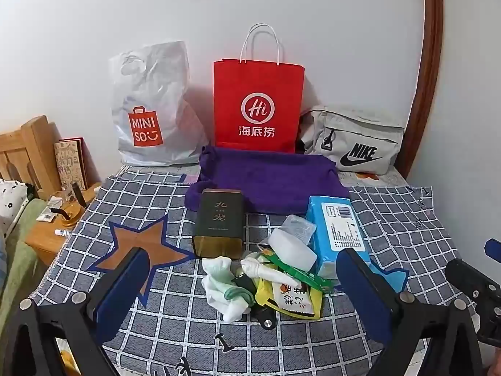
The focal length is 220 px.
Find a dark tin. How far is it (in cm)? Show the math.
Location: (219, 224)
Endpoints: (195, 223), (244, 225)
Size in pixels = sqrt((244 - 195)^2 + (225 - 223)^2) = 49 px
True size: about 8.0 cm
Distance = focal length * true size / size in pixels = 220 * 8.0 / 49 = 35.9 cm
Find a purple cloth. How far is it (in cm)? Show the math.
Location: (269, 180)
Endpoints: (197, 178), (342, 185)
Size in pixels = sqrt((342 - 197)^2 + (185 - 178)^2) = 145 px
True size: about 34.7 cm
Distance = focal length * true size / size in pixels = 220 * 34.7 / 145 = 52.6 cm
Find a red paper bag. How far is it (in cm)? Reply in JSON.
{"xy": [258, 104], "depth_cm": 54.3}
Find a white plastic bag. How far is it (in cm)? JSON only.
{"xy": [153, 104], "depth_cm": 45.4}
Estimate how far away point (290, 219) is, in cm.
42.9
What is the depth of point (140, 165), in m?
0.574
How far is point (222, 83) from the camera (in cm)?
51.4
